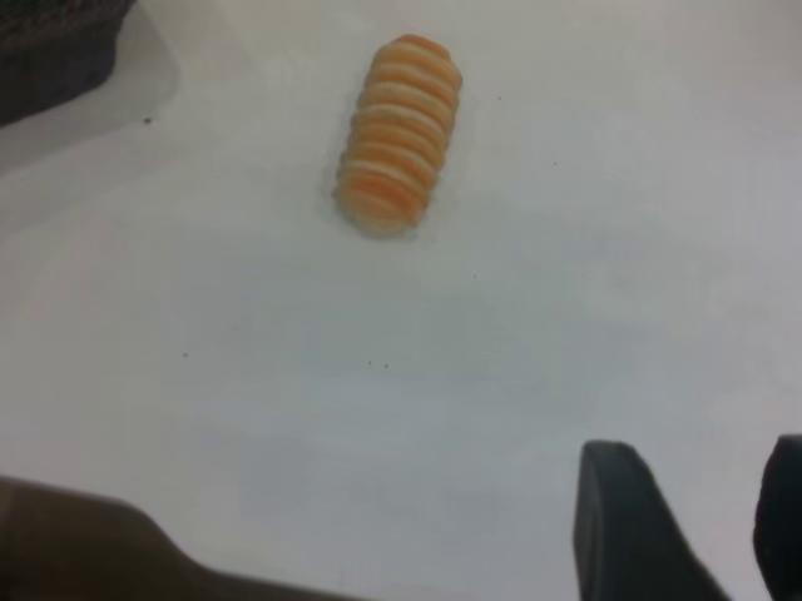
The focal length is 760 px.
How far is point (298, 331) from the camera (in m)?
0.454
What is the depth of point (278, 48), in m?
0.546
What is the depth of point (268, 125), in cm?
51.6
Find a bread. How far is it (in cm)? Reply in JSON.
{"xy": [399, 135], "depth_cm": 46.6}
